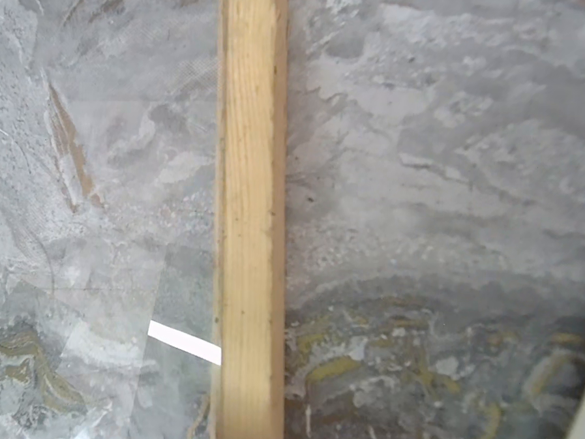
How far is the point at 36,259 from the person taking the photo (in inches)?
5.79

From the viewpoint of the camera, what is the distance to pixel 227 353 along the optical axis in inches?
4.76

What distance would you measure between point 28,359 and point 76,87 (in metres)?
0.101

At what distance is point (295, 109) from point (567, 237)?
2.75 inches

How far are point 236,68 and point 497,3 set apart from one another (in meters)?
0.064

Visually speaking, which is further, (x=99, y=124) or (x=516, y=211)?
(x=99, y=124)

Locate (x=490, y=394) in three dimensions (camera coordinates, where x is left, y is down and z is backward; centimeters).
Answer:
(-4.3, 4.0, -12.4)

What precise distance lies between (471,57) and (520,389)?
0.252 feet

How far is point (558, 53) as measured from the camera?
0.135 m

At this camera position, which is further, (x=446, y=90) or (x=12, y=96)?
(x=12, y=96)

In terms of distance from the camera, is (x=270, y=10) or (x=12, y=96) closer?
(x=270, y=10)

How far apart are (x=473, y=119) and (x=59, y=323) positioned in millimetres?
138

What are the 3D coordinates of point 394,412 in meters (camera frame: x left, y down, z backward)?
(-0.024, 0.047, -0.126)

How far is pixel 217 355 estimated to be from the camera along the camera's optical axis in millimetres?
133

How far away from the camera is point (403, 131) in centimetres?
13.6

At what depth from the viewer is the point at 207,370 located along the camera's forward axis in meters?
0.133

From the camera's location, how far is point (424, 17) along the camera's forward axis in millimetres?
140

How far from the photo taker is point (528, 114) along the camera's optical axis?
0.438ft

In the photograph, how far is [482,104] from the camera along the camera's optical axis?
135mm

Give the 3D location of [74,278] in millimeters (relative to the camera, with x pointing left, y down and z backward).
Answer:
(78, 20, -144)
